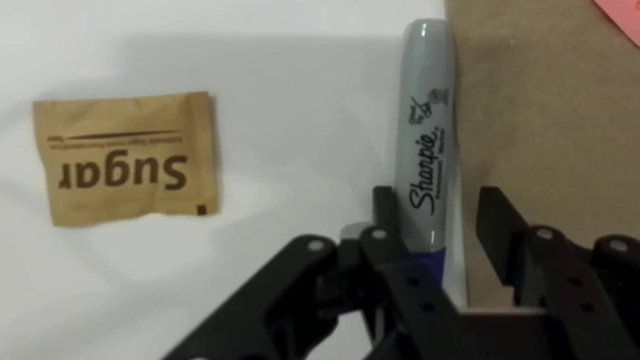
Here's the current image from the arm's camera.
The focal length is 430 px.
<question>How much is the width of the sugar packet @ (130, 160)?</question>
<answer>0.046 metres</answer>
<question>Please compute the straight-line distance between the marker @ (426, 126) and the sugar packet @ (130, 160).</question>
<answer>0.112 metres</answer>
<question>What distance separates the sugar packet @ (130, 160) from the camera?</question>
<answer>0.161 metres</answer>
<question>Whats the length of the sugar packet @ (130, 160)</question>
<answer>0.065 metres</answer>
